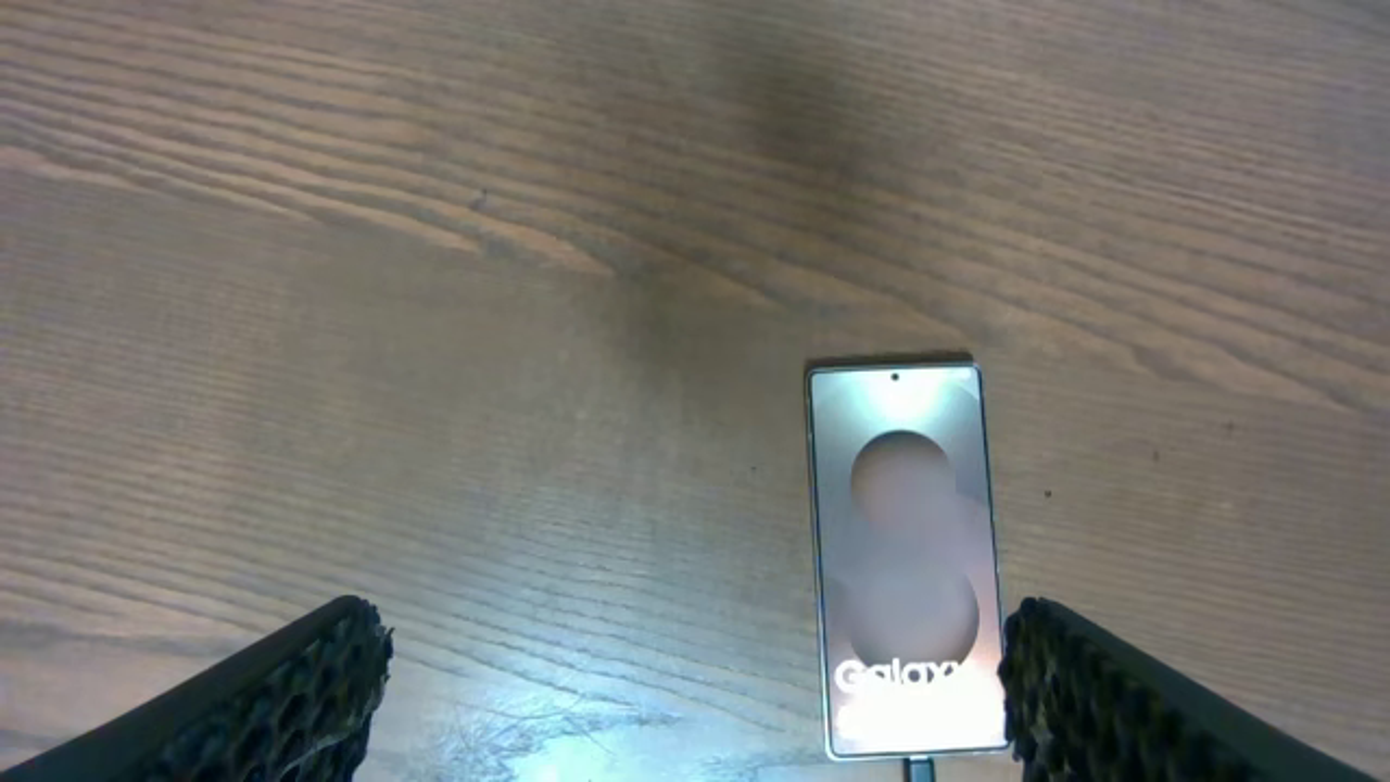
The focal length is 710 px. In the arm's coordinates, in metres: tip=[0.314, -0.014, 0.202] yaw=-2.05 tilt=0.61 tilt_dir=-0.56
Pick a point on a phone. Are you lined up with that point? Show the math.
Phone: at (895, 411)
Spot straight below the gripper: (670, 545)
Offset right in the image: about 0.096 m
Offset up in the image: about 0.058 m
Image right, in the arm's axes = (cos(yaw), sin(yaw)) = (cos(-2.05), sin(-2.05)) = (-0.461, -0.887)
Image up, in the arm's axes = (-sin(yaw), cos(yaw)) = (0.887, -0.461)
Move = offset right * image right + offset up * image up = 0.096 * (-0.461, -0.887) + 0.058 * (0.887, -0.461) = (0.007, -0.112) m
New position = tip + move = (0.314, -0.014) + (0.007, -0.112) = (0.321, -0.126) m
Length of the move = sqrt(0.007^2 + (-0.112)^2) = 0.112 m
Lined up (within 0.02 m)? 0.112 >= 0.02, so no
